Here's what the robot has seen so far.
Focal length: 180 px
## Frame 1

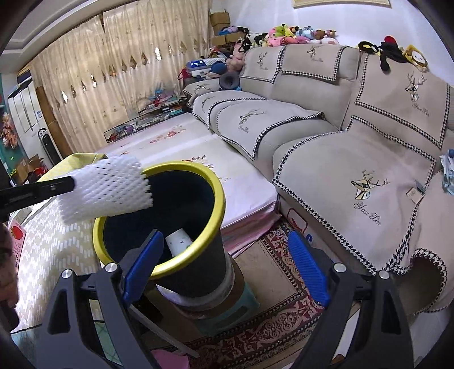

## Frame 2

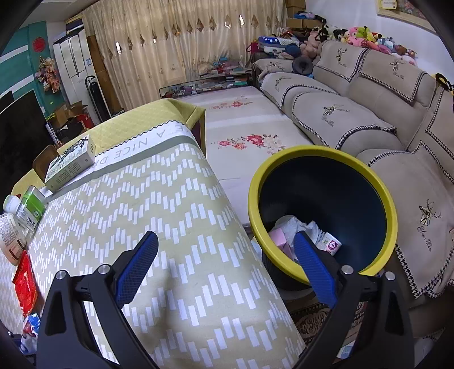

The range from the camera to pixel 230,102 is 67.2 inches.
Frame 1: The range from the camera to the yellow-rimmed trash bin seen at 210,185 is 11.2 inches.
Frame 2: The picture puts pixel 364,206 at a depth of 9.3 inches.
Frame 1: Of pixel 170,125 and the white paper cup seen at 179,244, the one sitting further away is pixel 170,125.
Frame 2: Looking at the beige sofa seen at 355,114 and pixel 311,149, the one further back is the beige sofa seen at 355,114.
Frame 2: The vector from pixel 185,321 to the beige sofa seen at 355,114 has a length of 45.7 inches.
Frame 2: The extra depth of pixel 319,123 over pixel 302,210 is 20.7 inches.
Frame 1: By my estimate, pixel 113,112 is 86.7 inches from the camera.
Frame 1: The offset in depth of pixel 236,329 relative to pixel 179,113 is -66.5 inches.
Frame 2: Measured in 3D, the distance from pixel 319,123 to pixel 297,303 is 36.7 inches.
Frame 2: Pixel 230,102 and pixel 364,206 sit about 68.7 inches from each other.
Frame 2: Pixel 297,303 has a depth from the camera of 14.6 inches.
